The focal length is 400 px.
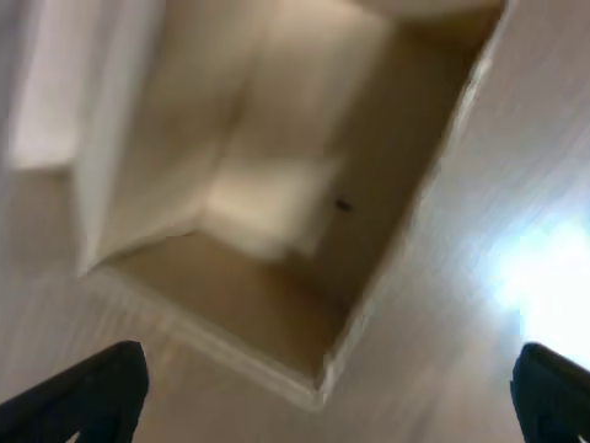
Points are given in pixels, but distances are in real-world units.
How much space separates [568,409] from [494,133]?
202mm

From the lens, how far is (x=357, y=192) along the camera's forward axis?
26.8 cm

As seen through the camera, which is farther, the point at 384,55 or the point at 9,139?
the point at 9,139

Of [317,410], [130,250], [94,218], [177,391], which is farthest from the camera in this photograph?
[177,391]

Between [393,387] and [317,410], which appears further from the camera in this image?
[317,410]

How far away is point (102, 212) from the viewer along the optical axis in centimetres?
21.5

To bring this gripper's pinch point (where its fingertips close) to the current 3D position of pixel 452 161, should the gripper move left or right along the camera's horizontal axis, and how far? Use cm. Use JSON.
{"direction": "right", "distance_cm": 9.4}

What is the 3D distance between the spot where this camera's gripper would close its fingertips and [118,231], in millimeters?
172

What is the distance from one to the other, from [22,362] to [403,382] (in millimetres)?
349

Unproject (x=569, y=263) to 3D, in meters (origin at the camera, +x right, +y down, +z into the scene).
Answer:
(0.172, 0.027, 0.236)

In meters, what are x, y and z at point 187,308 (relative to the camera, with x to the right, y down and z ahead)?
(-0.055, 0.045, 0.212)

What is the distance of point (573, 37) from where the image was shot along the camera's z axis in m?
0.215

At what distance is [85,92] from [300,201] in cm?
18.8

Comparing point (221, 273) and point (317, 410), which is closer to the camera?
point (221, 273)

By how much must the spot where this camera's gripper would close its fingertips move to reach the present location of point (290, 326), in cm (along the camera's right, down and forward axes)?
(-0.9, 2.7, 13.8)

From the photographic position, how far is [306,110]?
0.269 m

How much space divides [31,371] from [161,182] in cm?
27.2

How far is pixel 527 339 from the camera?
25.1 centimetres

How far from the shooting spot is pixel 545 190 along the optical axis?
233 millimetres

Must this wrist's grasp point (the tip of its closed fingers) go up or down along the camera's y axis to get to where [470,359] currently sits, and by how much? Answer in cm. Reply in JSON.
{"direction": "down", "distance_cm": 6.1}

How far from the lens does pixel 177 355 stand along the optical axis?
33.6 centimetres

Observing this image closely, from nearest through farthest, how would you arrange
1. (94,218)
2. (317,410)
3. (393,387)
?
(94,218), (393,387), (317,410)

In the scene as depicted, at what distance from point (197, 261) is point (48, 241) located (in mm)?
174

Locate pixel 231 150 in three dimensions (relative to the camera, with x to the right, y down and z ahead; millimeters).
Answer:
(-44, -50, 290)

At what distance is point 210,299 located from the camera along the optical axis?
22.8cm

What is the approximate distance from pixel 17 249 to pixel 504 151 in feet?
1.308

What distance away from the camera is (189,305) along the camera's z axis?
0.215 m
